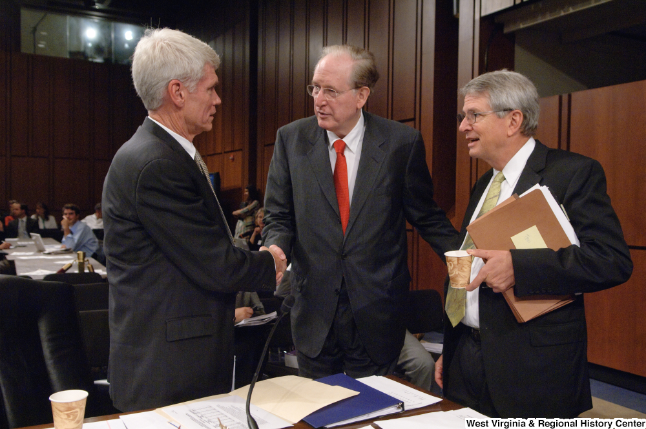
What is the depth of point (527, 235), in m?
1.57
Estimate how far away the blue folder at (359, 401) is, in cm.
132.5
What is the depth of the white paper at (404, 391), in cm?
149.6
